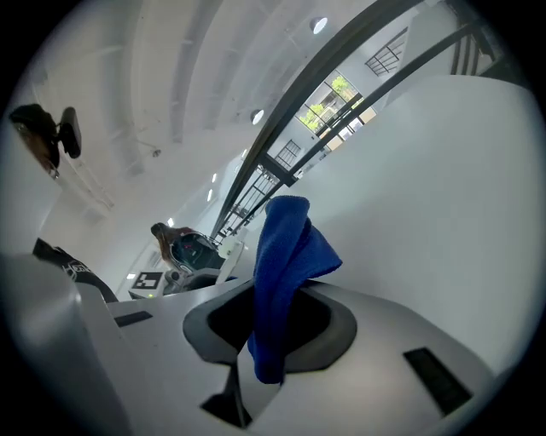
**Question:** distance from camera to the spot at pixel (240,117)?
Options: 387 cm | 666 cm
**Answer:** 387 cm

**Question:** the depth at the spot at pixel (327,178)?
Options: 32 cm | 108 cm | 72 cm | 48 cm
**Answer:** 32 cm

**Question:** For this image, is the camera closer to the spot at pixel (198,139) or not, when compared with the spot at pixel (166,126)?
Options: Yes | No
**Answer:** No

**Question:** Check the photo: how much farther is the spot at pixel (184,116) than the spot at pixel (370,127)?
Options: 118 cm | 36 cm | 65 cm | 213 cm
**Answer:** 213 cm

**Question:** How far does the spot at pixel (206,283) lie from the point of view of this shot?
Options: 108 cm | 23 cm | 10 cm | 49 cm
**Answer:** 23 cm

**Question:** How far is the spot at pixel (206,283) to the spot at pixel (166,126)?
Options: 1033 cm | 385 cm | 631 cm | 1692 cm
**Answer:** 385 cm

